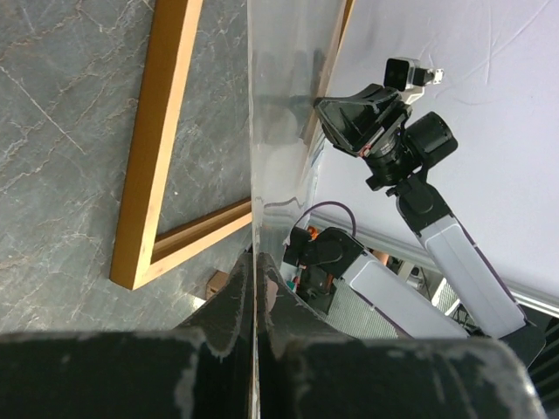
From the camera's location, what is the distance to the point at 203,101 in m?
0.290

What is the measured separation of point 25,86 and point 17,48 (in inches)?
0.61

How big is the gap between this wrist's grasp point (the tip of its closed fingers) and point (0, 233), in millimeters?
117

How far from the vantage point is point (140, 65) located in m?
0.210

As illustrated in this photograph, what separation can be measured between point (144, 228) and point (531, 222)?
2.470 ft

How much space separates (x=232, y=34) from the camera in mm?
298

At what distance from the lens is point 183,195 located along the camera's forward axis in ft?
1.032

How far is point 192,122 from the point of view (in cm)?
28.5

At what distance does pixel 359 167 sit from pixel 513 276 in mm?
392

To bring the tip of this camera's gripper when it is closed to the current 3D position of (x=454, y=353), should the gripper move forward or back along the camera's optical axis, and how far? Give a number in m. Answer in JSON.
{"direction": "back", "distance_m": 0.116}

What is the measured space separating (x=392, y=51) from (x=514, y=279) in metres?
0.539

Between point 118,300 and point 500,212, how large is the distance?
724 millimetres

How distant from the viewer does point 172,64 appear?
0.686ft

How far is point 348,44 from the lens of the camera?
2.182ft

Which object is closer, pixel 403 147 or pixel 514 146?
pixel 403 147

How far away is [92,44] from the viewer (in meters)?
0.175

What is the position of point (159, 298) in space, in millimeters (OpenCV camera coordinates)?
(-110, 82, 339)

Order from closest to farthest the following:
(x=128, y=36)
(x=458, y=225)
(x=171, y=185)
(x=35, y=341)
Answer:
(x=35, y=341), (x=128, y=36), (x=171, y=185), (x=458, y=225)

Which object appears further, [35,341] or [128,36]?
[128,36]

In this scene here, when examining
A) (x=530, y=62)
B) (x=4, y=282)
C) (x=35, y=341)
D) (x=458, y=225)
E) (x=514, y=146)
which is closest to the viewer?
(x=35, y=341)

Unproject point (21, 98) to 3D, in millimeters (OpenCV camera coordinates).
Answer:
(-108, -46, 151)

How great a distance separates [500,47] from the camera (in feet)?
1.948

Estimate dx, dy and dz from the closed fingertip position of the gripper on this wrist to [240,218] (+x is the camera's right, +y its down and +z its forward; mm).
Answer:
(-34, -9, 267)

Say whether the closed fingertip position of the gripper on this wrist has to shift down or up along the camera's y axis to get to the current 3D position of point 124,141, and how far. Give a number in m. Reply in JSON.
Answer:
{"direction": "up", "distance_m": 0.060}

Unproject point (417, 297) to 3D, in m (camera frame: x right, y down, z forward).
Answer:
(0.201, 0.129, 0.564)

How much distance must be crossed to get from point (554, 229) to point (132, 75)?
2.630 feet
